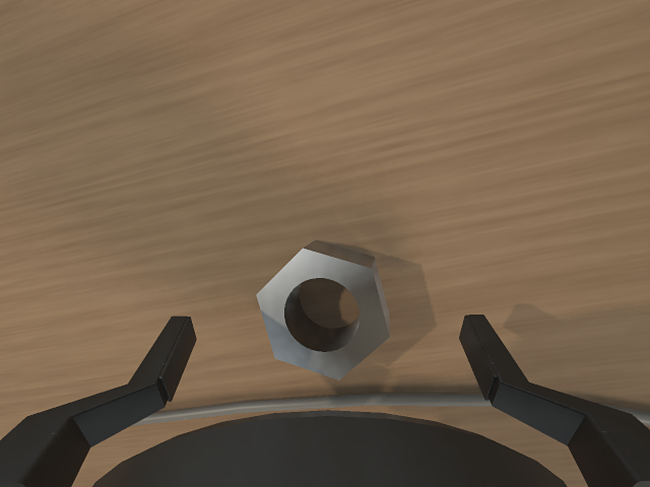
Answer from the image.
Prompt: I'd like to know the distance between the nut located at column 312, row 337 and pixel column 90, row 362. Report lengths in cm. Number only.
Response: 10.5

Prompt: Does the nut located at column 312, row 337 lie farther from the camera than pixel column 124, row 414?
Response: Yes

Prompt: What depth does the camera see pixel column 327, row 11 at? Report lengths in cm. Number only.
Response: 12.0

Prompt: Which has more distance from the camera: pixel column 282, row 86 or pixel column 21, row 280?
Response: pixel column 21, row 280

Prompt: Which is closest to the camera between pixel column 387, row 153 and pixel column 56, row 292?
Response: pixel column 387, row 153

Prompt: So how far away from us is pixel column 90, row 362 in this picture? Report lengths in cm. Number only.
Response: 15.7

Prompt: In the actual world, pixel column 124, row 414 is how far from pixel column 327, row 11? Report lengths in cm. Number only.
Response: 13.1

